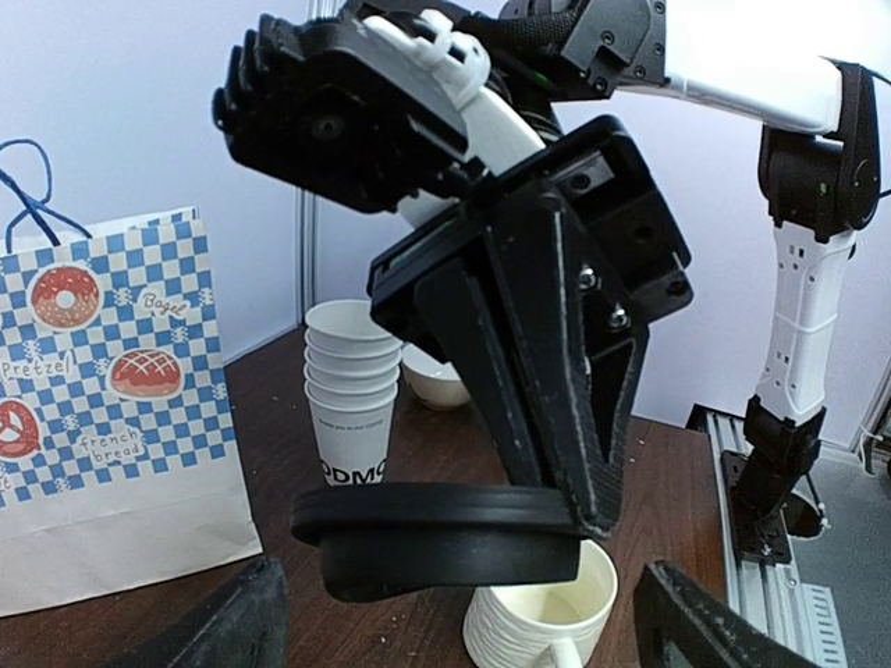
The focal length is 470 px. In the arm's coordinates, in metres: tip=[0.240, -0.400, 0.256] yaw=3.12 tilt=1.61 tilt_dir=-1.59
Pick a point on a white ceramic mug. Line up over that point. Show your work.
White ceramic mug: at (531, 625)
Where the gripper would land: (463, 591)
Offset right in the picture ≈ 0.053 m
Offset up in the picture ≈ 0.098 m (measured in the arm's xy plane; from this camera angle, the point appears below the landing spot)
Picture right, in the arm's axes = (cos(yaw), sin(yaw)) = (cos(3.12), sin(3.12)) = (-1.000, 0.022)
Picture up, in the arm's axes = (-sin(yaw), cos(yaw)) = (-0.022, -1.000)
Move = offset right × picture right + offset up × picture up = 0.053 × (-1.000, 0.022) + 0.098 × (-0.022, -1.000) = (-0.055, -0.097) m
New position = tip + move = (0.240, -0.400) + (-0.055, -0.097) = (0.185, -0.497) m
Distance to move = √((-0.055)² + (-0.097)²) = 0.112 m
Already lined up (within 0.02 m)? 0.112 ≥ 0.02, so no
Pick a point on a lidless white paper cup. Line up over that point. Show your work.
Lidless white paper cup: at (351, 434)
Where the gripper would land: (463, 591)
Offset right in the picture ≈ -0.090 m
Offset up in the picture ≈ 0.282 m
Picture right, in the arm's axes = (cos(yaw), sin(yaw)) = (cos(3.12), sin(3.12)) = (-1.000, 0.022)
Picture up, in the arm's axes = (-sin(yaw), cos(yaw)) = (-0.022, -1.000)
Move = offset right × picture right + offset up × picture up = -0.090 × (-1.000, 0.022) + 0.282 × (-0.022, -1.000) = (0.084, -0.284) m
New position = tip + move = (0.240, -0.400) + (0.084, -0.284) = (0.324, -0.684) m
Distance to move = √(0.084² + (-0.284)²) = 0.296 m
Already lined up (within 0.02 m)? 0.296 ≥ 0.02, so no
